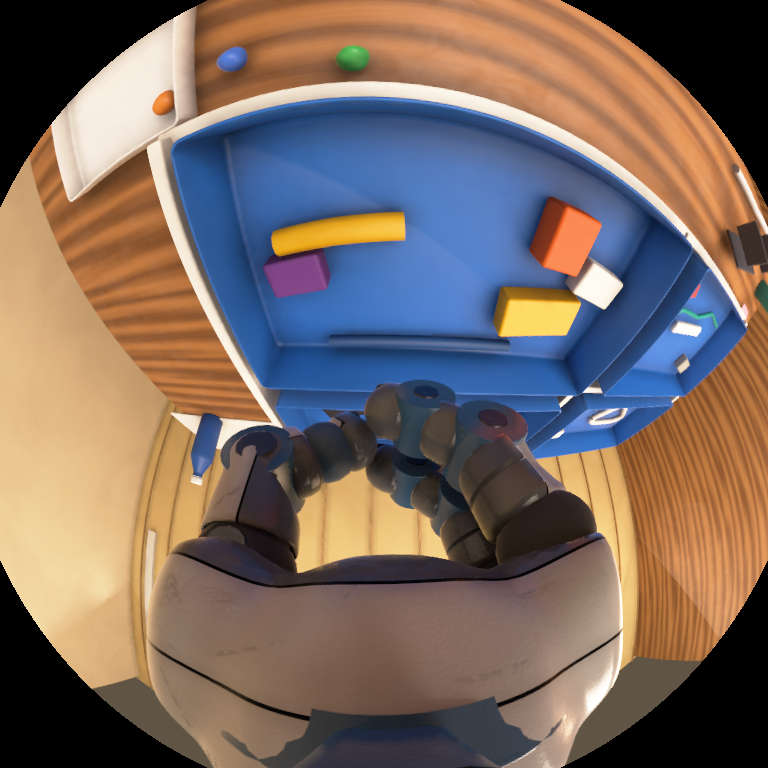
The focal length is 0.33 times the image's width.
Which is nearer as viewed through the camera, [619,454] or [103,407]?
[103,407]

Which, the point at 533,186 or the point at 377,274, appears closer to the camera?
the point at 533,186

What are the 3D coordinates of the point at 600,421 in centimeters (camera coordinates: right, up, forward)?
(61.4, -10.6, 53.3)

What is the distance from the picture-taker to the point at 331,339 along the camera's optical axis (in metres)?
0.30

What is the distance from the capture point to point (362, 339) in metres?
0.30

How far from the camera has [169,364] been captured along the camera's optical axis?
15.62 inches

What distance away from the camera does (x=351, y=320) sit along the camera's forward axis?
0.29 m

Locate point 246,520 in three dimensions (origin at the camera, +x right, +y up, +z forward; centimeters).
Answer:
(-3.3, -3.3, 4.9)

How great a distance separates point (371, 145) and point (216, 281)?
16.3 centimetres

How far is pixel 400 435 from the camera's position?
0.09m

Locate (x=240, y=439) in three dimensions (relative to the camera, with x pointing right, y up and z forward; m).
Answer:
(-0.048, -0.019, 0.075)

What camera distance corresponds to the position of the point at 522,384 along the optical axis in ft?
1.00

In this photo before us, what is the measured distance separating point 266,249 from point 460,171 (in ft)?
0.62

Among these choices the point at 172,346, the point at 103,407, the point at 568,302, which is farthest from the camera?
the point at 103,407

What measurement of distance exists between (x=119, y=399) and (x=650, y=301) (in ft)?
6.03

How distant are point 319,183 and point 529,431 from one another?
0.50 m

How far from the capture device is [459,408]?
0.249ft

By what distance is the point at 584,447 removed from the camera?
1.890 ft

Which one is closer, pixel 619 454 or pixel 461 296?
pixel 461 296

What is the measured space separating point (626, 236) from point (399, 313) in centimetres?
29.6

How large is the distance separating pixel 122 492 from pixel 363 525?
1.35 m

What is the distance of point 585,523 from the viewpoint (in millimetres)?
35

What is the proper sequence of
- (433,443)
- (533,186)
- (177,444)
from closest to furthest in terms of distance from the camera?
(433,443)
(533,186)
(177,444)
